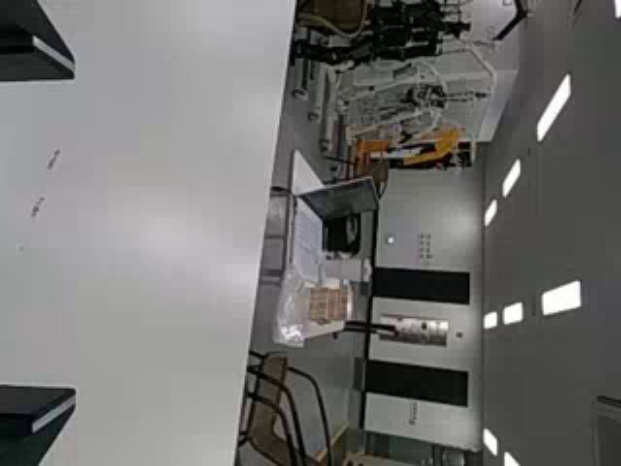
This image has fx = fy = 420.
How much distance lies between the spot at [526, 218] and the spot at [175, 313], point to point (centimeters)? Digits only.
721.2
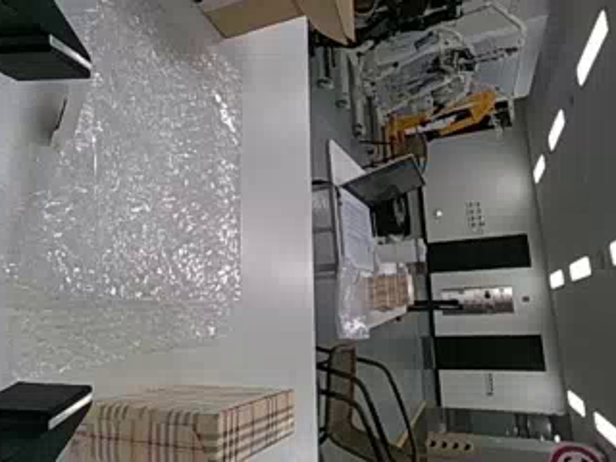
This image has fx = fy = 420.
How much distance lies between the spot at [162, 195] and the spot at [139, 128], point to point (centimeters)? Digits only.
5.5
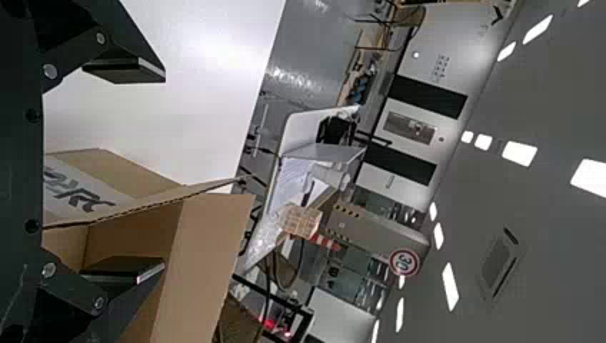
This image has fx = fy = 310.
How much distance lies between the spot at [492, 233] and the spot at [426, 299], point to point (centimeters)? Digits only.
250.8
